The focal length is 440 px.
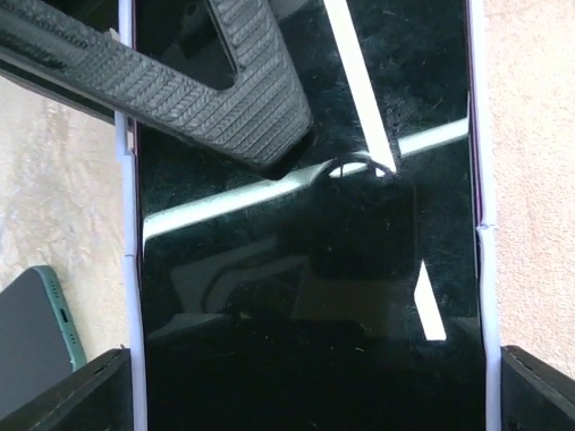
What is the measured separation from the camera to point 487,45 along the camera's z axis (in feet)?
0.463

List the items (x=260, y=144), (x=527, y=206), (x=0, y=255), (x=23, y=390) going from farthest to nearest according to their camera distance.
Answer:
(x=0, y=255)
(x=23, y=390)
(x=527, y=206)
(x=260, y=144)

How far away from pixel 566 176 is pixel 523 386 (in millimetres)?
80

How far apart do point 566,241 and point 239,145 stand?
106 mm

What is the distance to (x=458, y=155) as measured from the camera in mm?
92

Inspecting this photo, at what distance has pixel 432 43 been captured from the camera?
0.092 metres

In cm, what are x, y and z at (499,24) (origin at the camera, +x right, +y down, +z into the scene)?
(6.8, -6.2, 13.9)

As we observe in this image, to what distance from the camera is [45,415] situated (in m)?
0.066

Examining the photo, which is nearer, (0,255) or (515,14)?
(515,14)

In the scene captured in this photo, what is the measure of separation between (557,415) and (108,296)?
213mm

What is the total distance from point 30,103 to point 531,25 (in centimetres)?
26.6

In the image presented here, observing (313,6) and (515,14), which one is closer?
(313,6)

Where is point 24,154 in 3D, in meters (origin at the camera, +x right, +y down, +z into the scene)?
(-0.158, -0.036, 0.271)

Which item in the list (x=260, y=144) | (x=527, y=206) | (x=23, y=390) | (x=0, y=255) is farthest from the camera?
(x=0, y=255)

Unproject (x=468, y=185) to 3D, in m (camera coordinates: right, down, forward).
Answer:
(0.038, -0.006, 0.092)

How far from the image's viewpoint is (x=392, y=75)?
9.3 cm

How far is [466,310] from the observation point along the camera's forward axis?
0.089 m

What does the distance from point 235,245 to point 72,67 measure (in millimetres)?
44

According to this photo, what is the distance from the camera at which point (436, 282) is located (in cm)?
9.1

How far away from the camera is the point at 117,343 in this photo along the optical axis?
0.227m

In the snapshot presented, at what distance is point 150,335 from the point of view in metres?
0.095

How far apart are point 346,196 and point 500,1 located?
0.098 meters
